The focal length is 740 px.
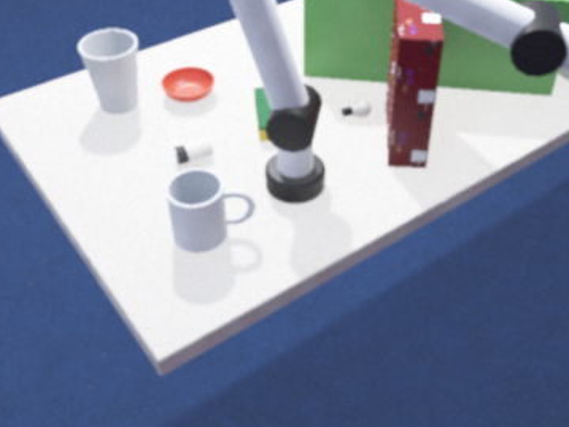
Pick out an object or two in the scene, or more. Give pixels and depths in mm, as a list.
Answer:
- cup [112, 72]: 1060 mm
- box [412, 83]: 924 mm
- battery [193, 151]: 1026 mm

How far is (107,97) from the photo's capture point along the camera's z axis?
1.098 m

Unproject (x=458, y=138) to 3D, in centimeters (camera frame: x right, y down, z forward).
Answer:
(25.6, -11.0, 106.9)

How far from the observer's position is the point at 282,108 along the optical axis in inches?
34.94

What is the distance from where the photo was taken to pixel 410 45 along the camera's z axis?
0.885 metres

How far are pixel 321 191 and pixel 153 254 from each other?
23.1 centimetres

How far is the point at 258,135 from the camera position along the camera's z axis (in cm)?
106.9

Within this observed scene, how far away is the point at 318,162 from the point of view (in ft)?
3.226

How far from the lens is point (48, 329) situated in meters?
1.626

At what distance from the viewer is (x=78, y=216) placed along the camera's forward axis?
971 millimetres

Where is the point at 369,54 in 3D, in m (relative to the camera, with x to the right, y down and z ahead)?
(0.133, -0.250, 1.140)

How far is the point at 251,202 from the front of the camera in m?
0.906
